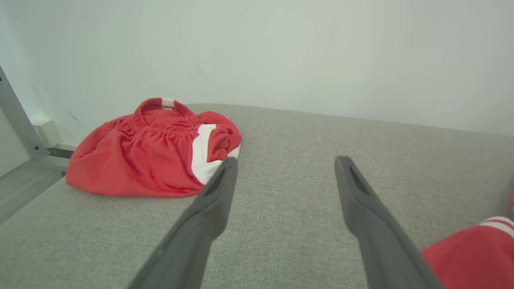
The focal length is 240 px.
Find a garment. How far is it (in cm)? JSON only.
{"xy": [153, 155], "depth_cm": 25.9}
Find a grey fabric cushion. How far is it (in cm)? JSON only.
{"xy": [54, 265], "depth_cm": 18.4}
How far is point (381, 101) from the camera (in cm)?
56.2
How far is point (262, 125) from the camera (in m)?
0.373
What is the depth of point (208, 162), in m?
0.235
